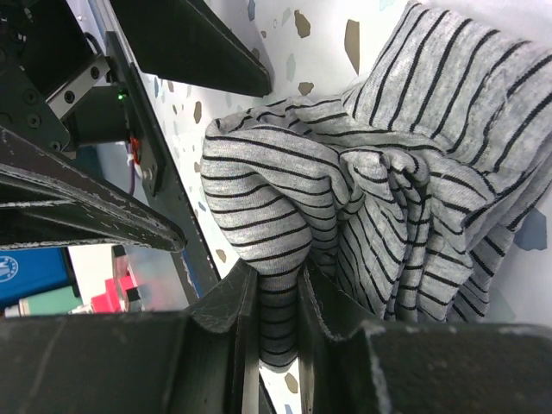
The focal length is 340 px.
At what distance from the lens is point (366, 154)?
0.092 m

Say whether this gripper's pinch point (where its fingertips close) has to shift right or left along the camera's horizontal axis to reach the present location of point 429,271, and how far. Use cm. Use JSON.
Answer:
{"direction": "right", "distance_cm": 4.3}

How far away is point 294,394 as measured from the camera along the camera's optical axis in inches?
8.98

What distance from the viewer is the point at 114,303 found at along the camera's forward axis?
0.927 meters

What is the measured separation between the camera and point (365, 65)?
11.9 centimetres

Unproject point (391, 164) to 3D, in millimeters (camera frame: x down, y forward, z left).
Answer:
(-13, 91, -29)

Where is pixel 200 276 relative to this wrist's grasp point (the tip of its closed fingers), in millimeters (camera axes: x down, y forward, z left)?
(45, 184, 80)

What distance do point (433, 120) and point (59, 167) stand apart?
0.108 meters

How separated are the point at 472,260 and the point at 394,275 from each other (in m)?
0.021

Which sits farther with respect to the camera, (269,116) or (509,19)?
(269,116)

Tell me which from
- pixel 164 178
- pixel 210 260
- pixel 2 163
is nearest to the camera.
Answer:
pixel 2 163

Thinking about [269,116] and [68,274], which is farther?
[68,274]

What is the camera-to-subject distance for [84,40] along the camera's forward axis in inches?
6.86

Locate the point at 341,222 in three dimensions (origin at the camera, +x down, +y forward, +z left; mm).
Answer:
(4, 125, -21)

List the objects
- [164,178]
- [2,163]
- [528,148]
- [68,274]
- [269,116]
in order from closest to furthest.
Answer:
[528,148] → [2,163] → [269,116] → [164,178] → [68,274]

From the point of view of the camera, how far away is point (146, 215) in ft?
0.366

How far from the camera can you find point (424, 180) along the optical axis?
0.296ft

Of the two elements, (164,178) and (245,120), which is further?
(164,178)

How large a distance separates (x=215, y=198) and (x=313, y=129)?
44mm

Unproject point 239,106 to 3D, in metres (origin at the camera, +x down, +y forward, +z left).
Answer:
(-0.062, 0.200, 0.026)

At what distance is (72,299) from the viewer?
6.166 feet

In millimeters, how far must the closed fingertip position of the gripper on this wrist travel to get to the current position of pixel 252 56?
93

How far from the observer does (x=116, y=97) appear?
0.366 m

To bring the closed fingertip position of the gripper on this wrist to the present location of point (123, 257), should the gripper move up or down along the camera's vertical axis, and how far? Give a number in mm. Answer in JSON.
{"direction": "down", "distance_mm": 86}

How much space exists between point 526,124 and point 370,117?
40 mm

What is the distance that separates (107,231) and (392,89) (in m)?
0.107
